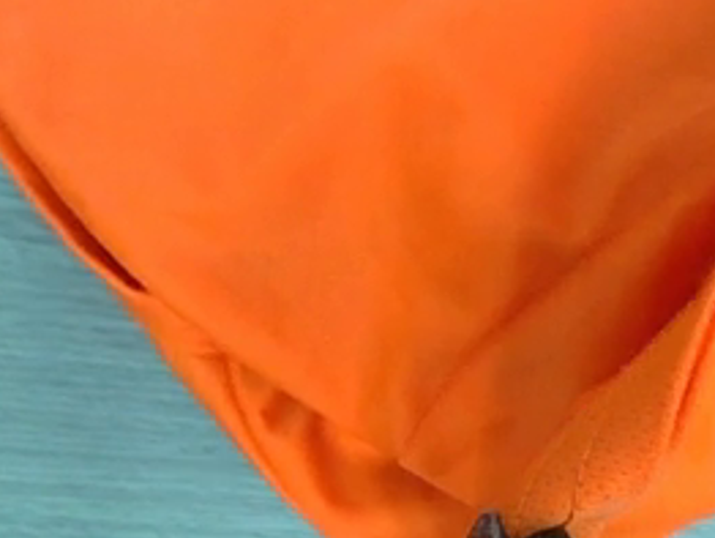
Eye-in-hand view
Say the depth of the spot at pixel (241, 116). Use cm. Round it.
25 centimeters, roughly.
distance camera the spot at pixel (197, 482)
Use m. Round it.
Approximately 0.27 meters.
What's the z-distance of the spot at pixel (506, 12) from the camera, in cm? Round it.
Somewhere near 25 centimeters.
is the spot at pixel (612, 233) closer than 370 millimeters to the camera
Yes.
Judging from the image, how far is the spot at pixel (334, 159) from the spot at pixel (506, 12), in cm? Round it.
Around 5 centimeters, point to point.
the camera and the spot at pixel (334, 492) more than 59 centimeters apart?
No.
